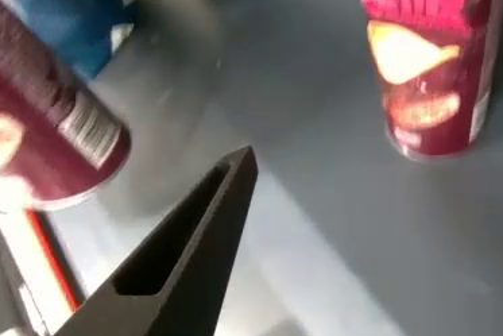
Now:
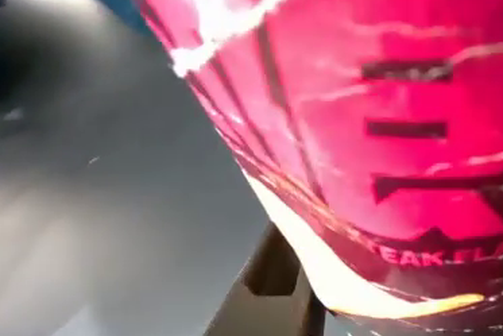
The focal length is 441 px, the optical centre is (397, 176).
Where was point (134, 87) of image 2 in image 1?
[233, 21]
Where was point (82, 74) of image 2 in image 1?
[193, 14]
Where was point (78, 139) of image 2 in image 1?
[204, 54]
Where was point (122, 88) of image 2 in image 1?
[225, 22]
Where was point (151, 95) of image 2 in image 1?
[247, 26]
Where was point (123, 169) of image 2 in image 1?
[241, 70]
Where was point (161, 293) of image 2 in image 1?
[282, 132]
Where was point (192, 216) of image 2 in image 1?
[292, 94]
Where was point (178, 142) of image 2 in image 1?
[273, 54]
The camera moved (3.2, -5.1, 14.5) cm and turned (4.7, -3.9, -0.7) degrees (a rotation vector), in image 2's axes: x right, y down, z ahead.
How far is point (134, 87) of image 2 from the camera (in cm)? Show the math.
In image 1: (233, 21)
Lens distortion: small
Corrected for the turn = (233, 21) rotated by (-4.7, 3.9, 0.7) degrees = (272, 62)
Shift in x = 272 - 134 = 138 px
Pixels from centre = 272 - 397 = -125 px
Depth = (focal length * move right - pixels from centre * move ahead) / shift = (441 * 3.2 - (-125) * 14.5) / 138 = (1411.2 - (-1812.5)) / 138 = 3223.7 / 138 = 23.4 cm
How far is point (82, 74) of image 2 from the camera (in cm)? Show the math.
In image 1: (193, 14)
Lens distortion: small
Corrected for the turn = (193, 14) rotated by (-4.7, 3.9, 0.7) degrees = (235, 56)
Shift in x = 235 - 82 = 153 px
Pixels from centre = 235 - 397 = -162 px
Depth = (focal length * move right - pixels from centre * move ahead) / shift = (441 * 3.2 - (-162) * 14.5) / 153 = (1411.2 - (-2349)) / 153 = 3760.2 / 153 = 24.6 cm
